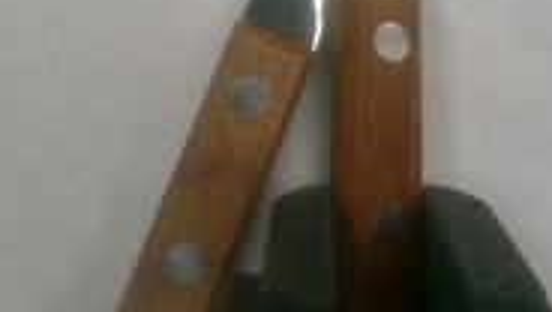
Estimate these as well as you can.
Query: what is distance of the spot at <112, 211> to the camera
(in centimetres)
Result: roughly 11.1 cm
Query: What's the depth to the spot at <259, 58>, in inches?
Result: roughly 3.9 in
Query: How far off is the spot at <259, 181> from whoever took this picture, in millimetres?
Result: roughly 99 mm
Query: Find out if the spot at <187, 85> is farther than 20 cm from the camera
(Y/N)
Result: N
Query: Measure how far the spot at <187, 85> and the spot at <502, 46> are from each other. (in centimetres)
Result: roughly 5.4 cm
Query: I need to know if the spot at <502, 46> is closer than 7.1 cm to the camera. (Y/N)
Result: N
